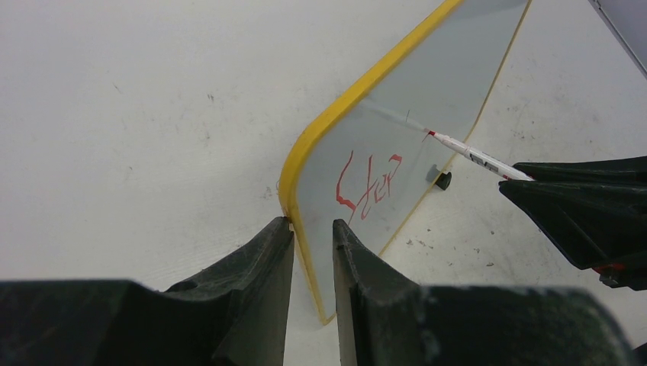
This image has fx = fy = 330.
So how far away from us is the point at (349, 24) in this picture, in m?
about 0.534m
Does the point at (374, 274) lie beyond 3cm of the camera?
yes
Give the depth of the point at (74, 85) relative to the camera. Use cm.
about 41.0cm
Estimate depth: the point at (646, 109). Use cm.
about 59.5cm
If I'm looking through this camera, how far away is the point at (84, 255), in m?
about 0.345m
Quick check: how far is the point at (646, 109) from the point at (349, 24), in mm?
about 564mm
